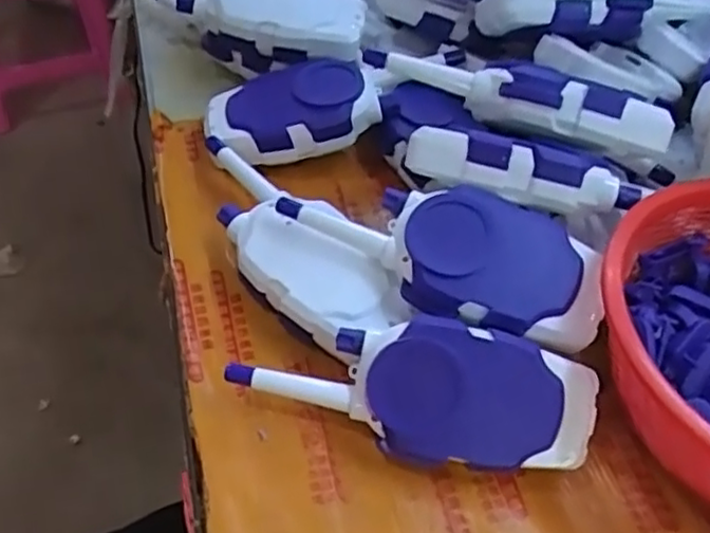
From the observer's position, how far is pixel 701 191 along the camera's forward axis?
0.364 m

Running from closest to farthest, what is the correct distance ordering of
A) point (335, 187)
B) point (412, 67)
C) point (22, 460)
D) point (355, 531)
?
point (355, 531)
point (412, 67)
point (335, 187)
point (22, 460)

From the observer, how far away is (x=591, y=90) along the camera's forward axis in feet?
1.215

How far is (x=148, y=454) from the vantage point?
116.3cm

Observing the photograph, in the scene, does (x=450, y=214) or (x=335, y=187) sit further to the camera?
(x=335, y=187)

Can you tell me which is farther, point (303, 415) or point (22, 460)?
point (22, 460)

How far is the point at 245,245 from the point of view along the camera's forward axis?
377mm

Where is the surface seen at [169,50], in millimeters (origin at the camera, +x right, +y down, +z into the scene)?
(-141, -165, 541)

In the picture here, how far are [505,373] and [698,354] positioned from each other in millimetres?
101

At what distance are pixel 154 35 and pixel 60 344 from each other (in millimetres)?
810

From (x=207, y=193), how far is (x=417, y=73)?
0.149 meters

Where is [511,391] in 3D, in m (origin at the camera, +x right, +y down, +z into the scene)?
(0.070, 0.056, 0.317)

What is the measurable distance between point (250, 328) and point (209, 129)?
0.139m

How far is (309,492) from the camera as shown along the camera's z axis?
0.329 metres

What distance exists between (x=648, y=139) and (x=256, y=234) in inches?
8.45

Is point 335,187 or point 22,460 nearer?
point 335,187

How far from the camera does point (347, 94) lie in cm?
43.0

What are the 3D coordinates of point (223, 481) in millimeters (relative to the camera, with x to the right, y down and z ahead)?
(-58, 95, 315)

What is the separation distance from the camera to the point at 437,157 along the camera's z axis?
0.366 m

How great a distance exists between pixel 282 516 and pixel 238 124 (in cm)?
24.2

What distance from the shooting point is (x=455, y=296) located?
0.339 metres

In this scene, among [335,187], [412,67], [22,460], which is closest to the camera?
[412,67]

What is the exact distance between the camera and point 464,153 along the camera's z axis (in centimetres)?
36.4
